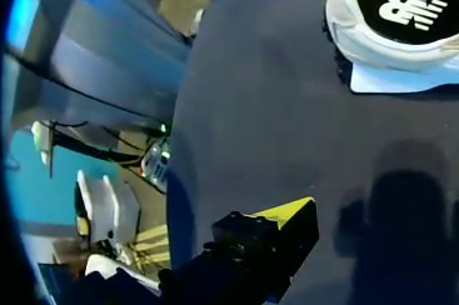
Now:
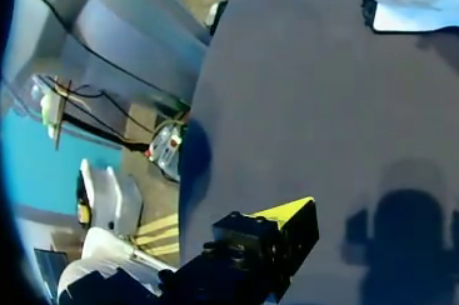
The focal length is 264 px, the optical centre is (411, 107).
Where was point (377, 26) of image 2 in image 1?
[354, 87]
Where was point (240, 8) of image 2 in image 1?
[207, 45]
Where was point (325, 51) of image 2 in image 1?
[298, 116]
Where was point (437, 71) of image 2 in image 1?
[427, 145]
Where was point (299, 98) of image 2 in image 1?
[273, 171]
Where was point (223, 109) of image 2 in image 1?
[199, 172]
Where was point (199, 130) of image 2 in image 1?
[179, 191]
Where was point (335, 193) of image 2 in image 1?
[321, 273]
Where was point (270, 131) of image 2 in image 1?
[248, 205]
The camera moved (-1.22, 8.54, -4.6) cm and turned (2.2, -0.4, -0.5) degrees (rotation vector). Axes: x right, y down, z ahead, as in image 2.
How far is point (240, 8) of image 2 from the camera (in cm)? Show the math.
Match in image 1: (207, 45)
Lens distortion: too large to triangulate
Depth: about 33.1 cm
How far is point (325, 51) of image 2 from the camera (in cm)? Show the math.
Match in image 1: (298, 116)
Lens distortion: too large to triangulate
Depth: about 30.2 cm
